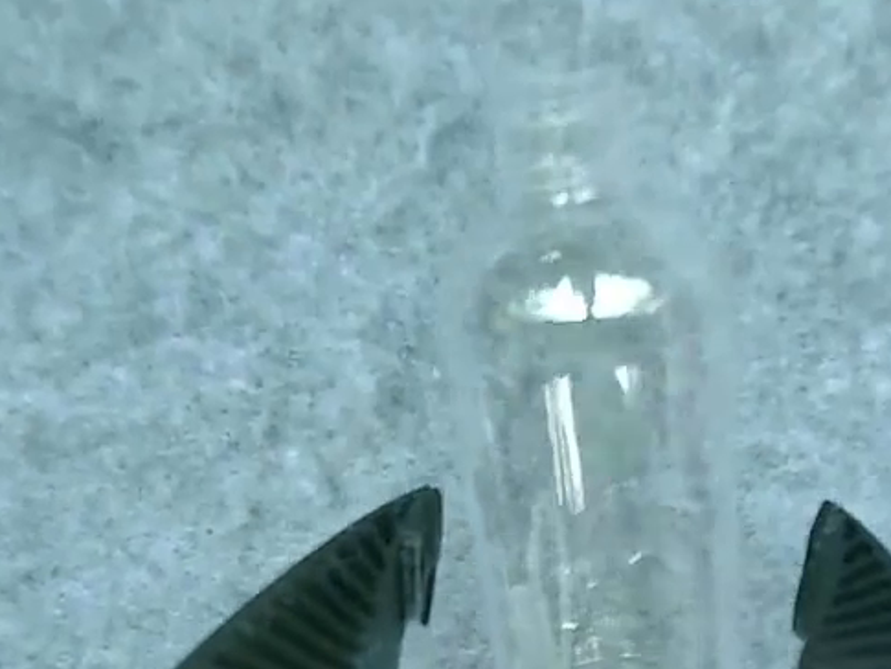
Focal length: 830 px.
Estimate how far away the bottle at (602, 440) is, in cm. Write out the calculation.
Physical size ~ 4.7 cm
Edge pixels: (461, 454), (724, 429)
Size in pixels = sqrt((724 - 461)**2 + (454 - 429)**2) = 264 px
Depth = focal length * physical size / size in pixels = 830 * 4.7 / 264 = 14.8 cm
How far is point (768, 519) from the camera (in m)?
0.152
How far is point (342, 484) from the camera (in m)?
0.150
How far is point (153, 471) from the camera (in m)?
0.150
